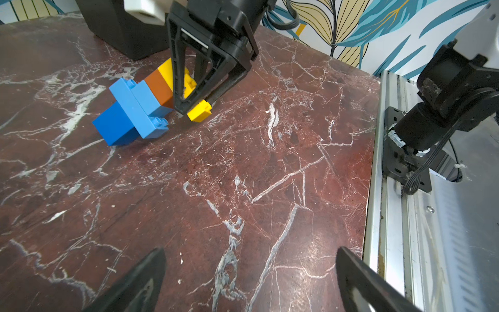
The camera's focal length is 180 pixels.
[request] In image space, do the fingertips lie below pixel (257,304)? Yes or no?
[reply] No.
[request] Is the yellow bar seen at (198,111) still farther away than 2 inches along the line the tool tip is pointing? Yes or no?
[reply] yes
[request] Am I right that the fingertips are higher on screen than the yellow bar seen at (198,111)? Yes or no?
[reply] No.
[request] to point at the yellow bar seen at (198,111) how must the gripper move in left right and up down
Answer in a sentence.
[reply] 2.3 inches left and 1.5 inches up should do it.
